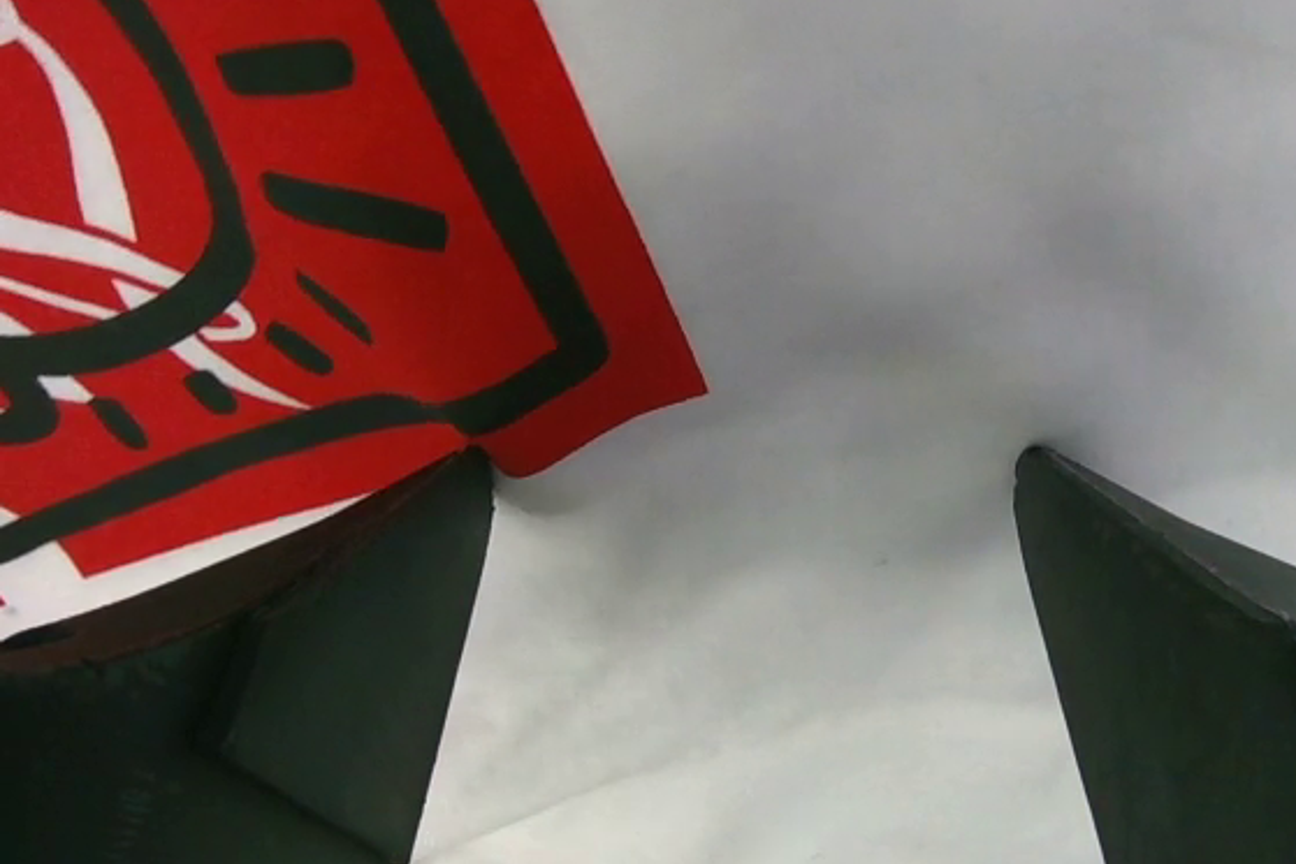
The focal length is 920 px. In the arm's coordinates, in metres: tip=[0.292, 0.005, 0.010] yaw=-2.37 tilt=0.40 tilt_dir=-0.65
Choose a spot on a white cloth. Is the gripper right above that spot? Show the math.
White cloth: at (1028, 116)
Spot straight below the gripper: (753, 462)
Offset right in the image ≈ 0.037 m
Offset up in the image ≈ 0.059 m
Image right, in the arm's axes = (cos(yaw), sin(yaw)) = (cos(-2.37), sin(-2.37)) = (-0.717, -0.697)
Image up, in the arm's axes = (-sin(yaw), cos(yaw)) = (0.697, -0.717)
Move = offset right · image right + offset up · image up = 0.037 · (-0.717, -0.697) + 0.059 · (0.697, -0.717) = (0.015, -0.068) m
New position = tip + move = (0.292, 0.005) + (0.015, -0.068) = (0.307, -0.063) m
Length of the move = √(0.015² + (-0.068)²) = 0.070 m
Lined up (within 0.02 m)? 0.070 ≥ 0.02, so no
